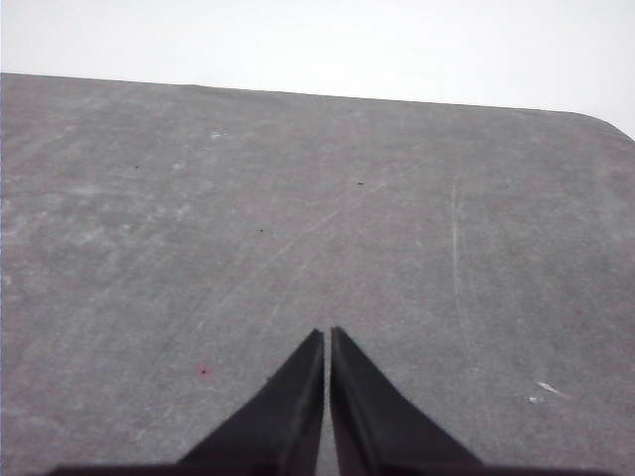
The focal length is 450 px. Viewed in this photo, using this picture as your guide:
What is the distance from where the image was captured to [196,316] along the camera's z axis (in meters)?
0.283

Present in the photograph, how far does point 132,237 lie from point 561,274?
0.331 meters

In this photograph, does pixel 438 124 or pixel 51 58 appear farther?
pixel 51 58

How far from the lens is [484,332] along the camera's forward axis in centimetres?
28.7

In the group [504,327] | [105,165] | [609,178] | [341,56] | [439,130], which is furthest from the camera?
[341,56]

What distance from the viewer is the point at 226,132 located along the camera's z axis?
54.0 centimetres

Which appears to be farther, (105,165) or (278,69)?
(278,69)

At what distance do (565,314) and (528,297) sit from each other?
0.025 m

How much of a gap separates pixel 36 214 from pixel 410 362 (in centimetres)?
31.7

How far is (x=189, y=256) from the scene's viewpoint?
334mm

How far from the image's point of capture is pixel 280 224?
0.379m

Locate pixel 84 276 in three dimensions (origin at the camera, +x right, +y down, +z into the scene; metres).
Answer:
(-0.165, 0.027, 0.309)

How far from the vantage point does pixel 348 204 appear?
0.414 meters

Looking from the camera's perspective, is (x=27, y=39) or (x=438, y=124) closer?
(x=438, y=124)

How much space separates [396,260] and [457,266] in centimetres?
4.7

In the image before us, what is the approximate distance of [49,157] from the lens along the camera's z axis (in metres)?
0.457

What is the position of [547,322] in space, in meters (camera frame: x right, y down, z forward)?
(0.146, 0.057, 0.299)

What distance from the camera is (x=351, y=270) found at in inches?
13.08

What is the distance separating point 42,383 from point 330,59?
56.5cm

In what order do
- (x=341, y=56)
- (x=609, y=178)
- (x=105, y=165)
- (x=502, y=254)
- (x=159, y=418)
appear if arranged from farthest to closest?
(x=341, y=56) > (x=609, y=178) > (x=105, y=165) > (x=502, y=254) > (x=159, y=418)

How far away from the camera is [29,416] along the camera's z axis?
0.220m

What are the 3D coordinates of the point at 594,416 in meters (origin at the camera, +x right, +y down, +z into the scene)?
(0.143, 0.096, 0.239)

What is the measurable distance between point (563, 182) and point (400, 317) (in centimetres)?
29.8
